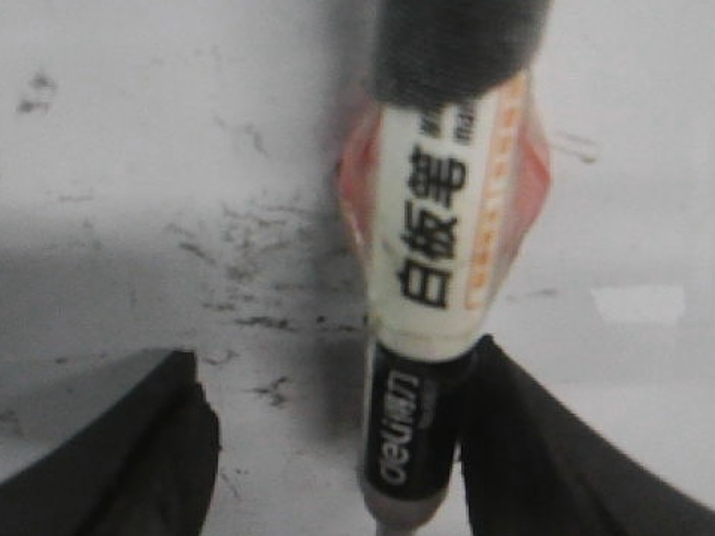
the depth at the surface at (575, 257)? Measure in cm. 11.9
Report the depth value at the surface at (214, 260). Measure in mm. 118
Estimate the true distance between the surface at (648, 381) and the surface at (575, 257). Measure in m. 0.032
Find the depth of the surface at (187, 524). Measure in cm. 11.0
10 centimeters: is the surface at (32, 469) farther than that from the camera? No
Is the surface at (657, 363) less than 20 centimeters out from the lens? Yes
